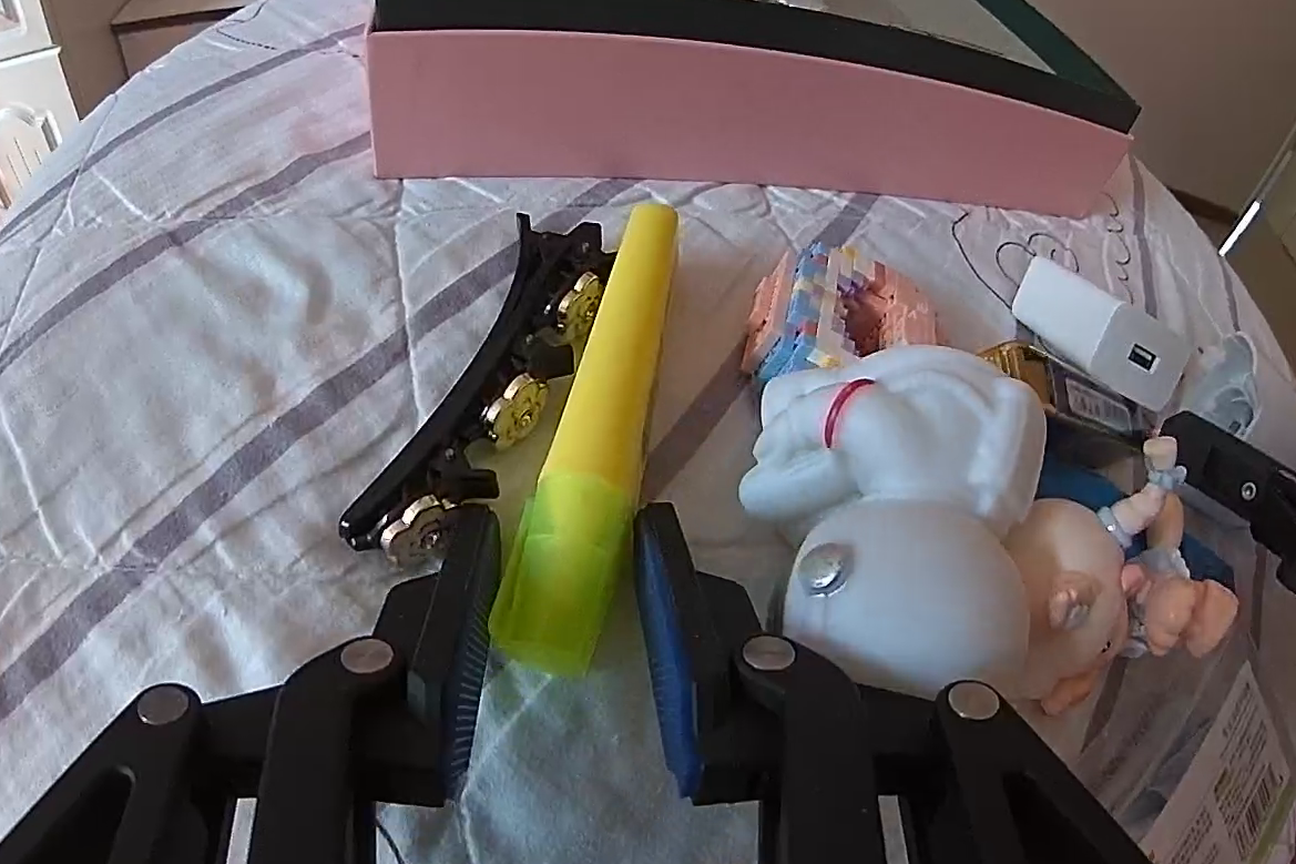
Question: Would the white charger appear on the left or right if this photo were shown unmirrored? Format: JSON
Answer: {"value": "right"}

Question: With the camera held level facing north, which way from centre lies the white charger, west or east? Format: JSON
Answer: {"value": "east"}

